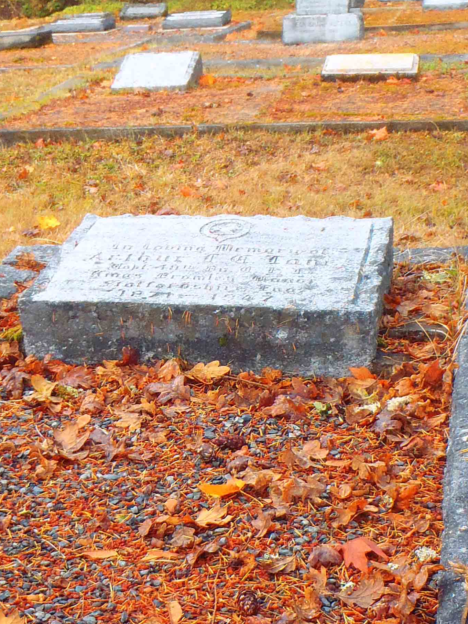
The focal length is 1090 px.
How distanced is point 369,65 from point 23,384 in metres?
8.54

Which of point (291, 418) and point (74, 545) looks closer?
point (74, 545)

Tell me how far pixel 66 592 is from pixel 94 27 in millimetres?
17257

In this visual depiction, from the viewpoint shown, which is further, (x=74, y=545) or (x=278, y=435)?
(x=278, y=435)

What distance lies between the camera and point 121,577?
2.85 m

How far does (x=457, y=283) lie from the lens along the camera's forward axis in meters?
4.73

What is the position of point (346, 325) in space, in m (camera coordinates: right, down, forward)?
(0.40, 0.05, 3.95)

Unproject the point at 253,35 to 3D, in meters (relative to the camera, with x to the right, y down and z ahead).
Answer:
(0.27, -4.08, 16.82)

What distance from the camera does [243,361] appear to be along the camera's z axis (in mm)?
4088

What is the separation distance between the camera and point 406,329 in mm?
4345

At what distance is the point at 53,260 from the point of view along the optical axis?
503 centimetres

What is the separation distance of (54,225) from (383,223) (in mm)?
2743

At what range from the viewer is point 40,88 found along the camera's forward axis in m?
13.1

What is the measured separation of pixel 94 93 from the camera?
12170 mm

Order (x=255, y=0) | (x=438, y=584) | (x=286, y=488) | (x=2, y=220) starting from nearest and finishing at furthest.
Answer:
(x=438, y=584) < (x=286, y=488) < (x=2, y=220) < (x=255, y=0)

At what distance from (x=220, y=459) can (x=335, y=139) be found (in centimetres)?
604

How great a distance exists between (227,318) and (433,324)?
2.85ft

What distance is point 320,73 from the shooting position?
12045 millimetres

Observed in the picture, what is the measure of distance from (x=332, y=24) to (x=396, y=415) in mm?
12324

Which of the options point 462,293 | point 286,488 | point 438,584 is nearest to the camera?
point 438,584

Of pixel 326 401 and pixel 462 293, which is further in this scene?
pixel 462 293

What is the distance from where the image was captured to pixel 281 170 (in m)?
8.14

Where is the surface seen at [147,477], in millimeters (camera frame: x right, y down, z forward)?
(-273, 518, 3398)
